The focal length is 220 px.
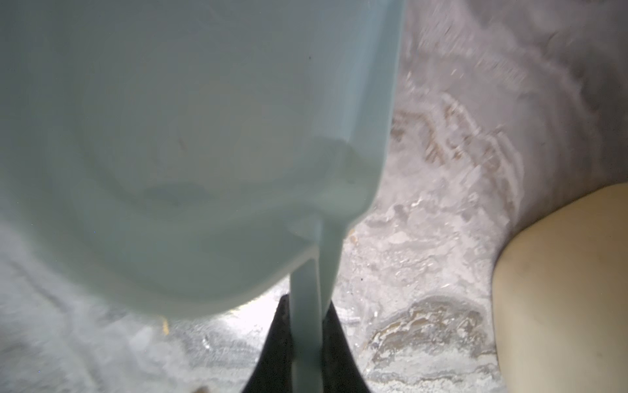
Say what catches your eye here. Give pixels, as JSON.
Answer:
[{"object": "pale blue dustpan", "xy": [186, 153]}]

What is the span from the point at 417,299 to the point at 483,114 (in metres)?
0.135

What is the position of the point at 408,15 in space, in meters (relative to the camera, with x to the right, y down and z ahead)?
(0.058, -0.092, 0.128)

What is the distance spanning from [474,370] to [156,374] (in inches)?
10.17

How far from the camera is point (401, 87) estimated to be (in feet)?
0.444

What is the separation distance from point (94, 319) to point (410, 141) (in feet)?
0.679

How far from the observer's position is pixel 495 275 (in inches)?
7.10

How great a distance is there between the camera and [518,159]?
16.8 centimetres

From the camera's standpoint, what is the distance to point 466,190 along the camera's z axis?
16.2cm

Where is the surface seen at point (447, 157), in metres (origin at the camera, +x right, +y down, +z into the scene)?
(0.096, -0.018, 0.152)

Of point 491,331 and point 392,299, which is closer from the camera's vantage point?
point 392,299

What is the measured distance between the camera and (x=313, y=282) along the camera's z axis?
78 millimetres

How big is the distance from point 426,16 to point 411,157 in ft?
0.256

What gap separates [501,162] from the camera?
0.164 meters

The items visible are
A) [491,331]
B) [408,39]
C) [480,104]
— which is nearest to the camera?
[408,39]

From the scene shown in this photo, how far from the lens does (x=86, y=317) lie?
11.8 cm

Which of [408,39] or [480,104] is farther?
[480,104]

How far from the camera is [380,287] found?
0.523 ft
